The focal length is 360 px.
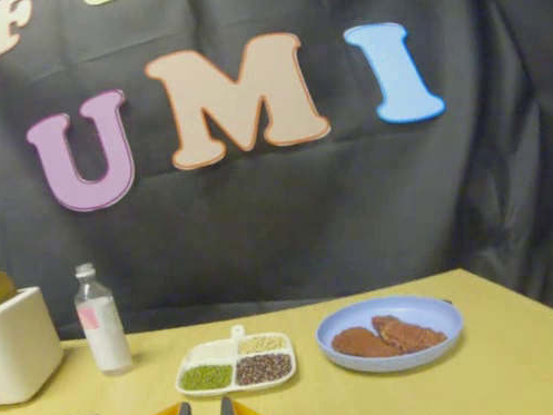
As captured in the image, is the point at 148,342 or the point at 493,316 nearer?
the point at 493,316

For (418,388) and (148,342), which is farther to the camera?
(148,342)

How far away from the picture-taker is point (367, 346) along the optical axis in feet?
1.389

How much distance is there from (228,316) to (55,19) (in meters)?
1.105

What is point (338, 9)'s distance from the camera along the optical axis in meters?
0.792

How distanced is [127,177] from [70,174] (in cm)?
16.3

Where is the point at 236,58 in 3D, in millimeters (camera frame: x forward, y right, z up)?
(803, -78, 412)

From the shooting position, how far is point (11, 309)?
16.18 inches

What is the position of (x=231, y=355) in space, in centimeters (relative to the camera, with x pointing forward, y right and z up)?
(45.9, -5.6, -23.2)

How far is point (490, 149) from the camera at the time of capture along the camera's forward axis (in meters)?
0.731

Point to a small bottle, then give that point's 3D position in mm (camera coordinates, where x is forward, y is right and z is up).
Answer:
[101,319], at (456, -249, -181)

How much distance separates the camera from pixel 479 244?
73.1 cm

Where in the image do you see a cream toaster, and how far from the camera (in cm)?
[0, 346], 35.1 cm

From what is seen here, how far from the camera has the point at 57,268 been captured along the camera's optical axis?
0.802 m

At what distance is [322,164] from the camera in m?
0.800

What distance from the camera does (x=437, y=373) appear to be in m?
0.350

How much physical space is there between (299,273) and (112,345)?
1.524ft

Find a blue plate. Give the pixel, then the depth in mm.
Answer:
(389,332), 452 mm

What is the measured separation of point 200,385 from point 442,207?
2.051 ft

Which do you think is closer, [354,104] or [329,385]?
[329,385]
